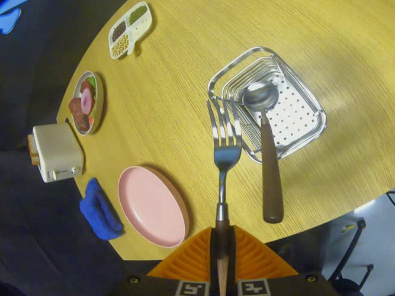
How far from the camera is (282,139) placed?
0.238m

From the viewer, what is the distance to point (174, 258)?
0.092 meters

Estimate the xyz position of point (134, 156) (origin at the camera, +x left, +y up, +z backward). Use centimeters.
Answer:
(14.0, -1.9, -41.6)

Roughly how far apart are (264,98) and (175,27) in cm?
28.0

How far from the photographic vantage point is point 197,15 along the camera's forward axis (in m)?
0.301

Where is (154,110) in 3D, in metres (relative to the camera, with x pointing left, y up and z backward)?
(0.085, 0.084, -0.370)

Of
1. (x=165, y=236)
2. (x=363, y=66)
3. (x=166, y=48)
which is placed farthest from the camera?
(x=165, y=236)

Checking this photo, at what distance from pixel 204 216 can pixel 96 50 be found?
0.670 metres

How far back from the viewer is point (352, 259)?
0.686m

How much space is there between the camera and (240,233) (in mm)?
119

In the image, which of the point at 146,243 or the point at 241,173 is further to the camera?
the point at 146,243

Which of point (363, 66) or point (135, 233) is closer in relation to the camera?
point (363, 66)

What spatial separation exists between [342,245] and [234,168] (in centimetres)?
106.7

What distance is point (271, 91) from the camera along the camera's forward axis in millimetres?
223

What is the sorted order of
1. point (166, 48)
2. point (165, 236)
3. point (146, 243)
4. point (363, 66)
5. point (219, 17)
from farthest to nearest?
point (146, 243), point (165, 236), point (166, 48), point (219, 17), point (363, 66)

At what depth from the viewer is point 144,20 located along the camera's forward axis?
0.358m

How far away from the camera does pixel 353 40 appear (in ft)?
0.533

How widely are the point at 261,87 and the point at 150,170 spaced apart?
9.92 inches

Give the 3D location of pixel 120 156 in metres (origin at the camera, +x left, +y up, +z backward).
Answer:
(0.189, -0.021, -0.449)

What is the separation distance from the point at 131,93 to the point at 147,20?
0.210m

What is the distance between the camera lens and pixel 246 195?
0.278 m

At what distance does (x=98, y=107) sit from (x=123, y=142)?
0.449ft
